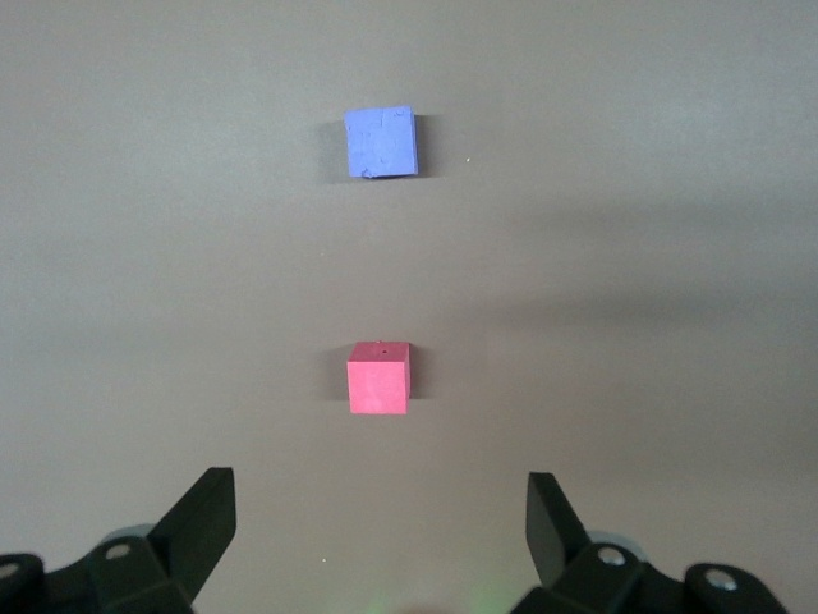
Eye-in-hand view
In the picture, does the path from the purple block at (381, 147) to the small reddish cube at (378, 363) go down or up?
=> down
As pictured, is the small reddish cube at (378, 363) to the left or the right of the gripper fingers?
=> left
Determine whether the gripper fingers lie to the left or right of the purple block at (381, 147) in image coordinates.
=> right
